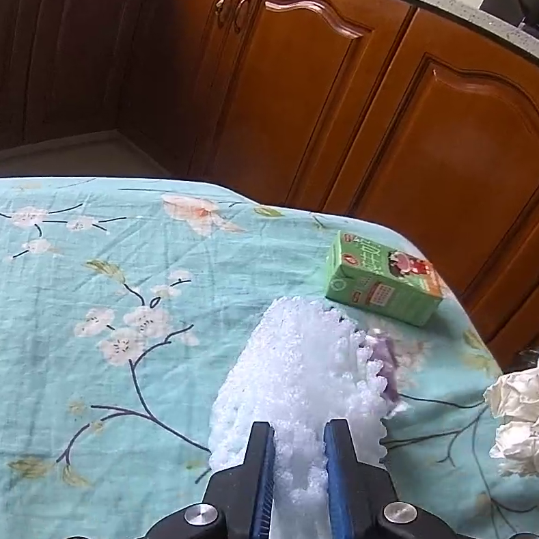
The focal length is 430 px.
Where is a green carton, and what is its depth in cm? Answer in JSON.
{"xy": [370, 276], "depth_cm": 31.0}
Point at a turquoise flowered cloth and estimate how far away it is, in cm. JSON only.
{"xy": [6, 365], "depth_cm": 18.9}
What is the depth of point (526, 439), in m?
0.201
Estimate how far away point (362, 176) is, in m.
0.765
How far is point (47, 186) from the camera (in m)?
0.300
